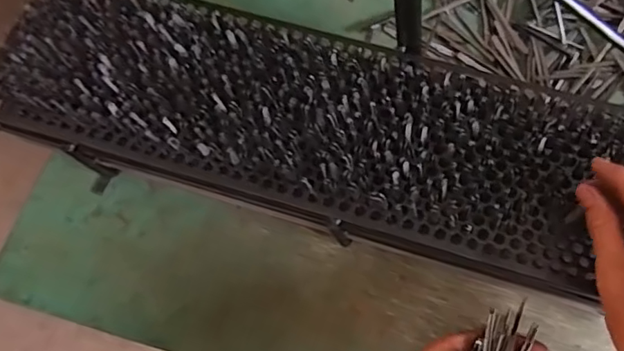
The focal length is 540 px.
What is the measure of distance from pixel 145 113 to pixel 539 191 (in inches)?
11.57

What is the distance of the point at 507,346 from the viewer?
1.069 ft

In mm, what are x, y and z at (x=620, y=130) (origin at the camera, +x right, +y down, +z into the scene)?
(217, -32, 344)

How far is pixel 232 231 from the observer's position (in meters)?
0.463

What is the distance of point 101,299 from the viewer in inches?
18.41

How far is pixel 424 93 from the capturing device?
1.258 ft

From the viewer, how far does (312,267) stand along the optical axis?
1.448 ft

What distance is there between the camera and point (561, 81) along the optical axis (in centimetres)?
44.0

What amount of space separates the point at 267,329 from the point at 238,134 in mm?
153

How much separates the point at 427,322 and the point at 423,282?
0.102 ft

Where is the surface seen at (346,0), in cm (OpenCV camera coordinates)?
(3.7, -16.6, 51.9)

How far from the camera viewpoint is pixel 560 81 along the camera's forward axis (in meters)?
0.440

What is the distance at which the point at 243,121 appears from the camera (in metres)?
0.408

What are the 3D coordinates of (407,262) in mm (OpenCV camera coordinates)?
(79, 70, 426)

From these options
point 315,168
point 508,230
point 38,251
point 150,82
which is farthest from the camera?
point 38,251

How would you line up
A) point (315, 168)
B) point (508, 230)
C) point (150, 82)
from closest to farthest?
1. point (508, 230)
2. point (315, 168)
3. point (150, 82)

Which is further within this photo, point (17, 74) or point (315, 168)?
point (17, 74)

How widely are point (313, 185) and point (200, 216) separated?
0.126 meters

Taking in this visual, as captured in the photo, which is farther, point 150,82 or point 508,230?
point 150,82

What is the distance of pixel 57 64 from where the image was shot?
0.457 meters

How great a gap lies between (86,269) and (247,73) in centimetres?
21.1

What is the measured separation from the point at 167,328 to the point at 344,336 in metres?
0.143
